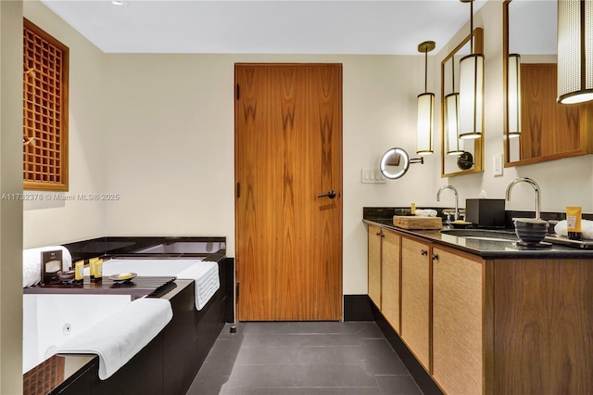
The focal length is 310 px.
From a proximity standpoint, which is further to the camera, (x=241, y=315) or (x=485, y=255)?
(x=241, y=315)

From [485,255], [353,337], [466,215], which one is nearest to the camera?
[485,255]

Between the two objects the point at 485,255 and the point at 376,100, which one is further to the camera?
the point at 376,100

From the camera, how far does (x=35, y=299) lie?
5.39ft

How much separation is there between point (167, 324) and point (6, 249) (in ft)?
3.71

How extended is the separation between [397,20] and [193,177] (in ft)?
6.46

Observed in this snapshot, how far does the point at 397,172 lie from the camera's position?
266 cm

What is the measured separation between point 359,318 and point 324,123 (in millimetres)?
1693

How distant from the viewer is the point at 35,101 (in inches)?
75.1

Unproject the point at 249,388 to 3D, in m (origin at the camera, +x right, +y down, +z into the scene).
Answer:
(-0.26, 1.06, 1.73)

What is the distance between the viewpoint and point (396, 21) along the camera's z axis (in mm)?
2193

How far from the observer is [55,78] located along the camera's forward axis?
2070 mm

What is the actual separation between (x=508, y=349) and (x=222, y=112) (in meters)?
2.42

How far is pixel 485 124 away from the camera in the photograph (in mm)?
1994

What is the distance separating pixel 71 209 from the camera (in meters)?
2.24

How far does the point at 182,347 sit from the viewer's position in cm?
160

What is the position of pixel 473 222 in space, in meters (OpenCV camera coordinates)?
(1.04, 0.14, 1.83)

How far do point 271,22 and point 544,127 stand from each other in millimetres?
1784

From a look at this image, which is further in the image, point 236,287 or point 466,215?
point 236,287

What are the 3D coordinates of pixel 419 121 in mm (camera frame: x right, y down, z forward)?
(1005, -618, 2545)

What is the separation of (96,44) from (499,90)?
2.96 metres

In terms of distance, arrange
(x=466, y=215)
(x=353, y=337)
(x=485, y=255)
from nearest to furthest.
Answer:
1. (x=485, y=255)
2. (x=466, y=215)
3. (x=353, y=337)

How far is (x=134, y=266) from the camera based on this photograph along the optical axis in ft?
7.79
